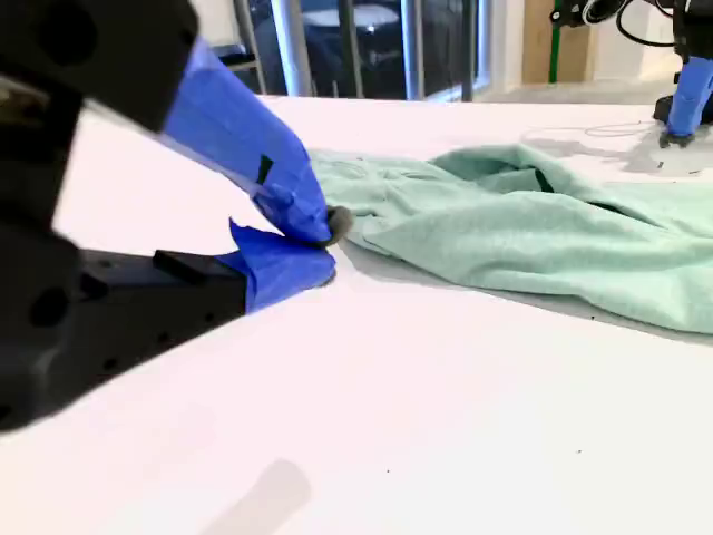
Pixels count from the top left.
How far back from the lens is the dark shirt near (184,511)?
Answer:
There isn't a dark shirt in this view.
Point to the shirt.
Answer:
(535,229)
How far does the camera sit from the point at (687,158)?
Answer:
Depth: 0.140 m.
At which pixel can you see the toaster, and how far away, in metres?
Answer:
I can't tell, because I don't see any toaster.
